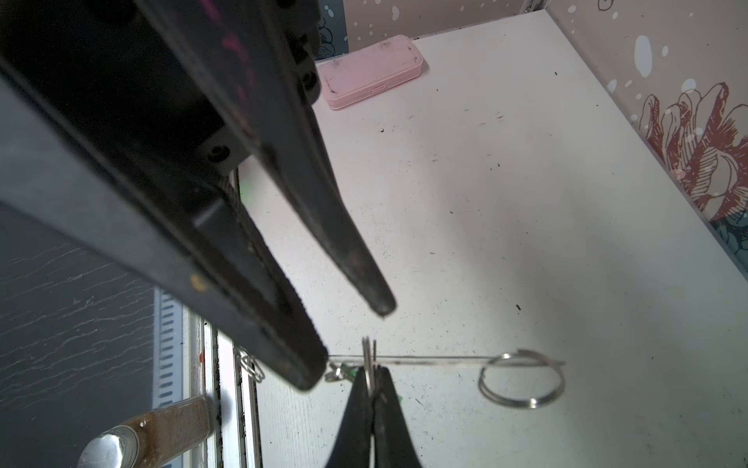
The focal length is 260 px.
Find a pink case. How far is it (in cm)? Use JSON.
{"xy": [354, 77], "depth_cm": 50.0}
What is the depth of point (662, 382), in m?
0.338
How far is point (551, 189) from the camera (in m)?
0.436
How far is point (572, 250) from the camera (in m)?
0.401
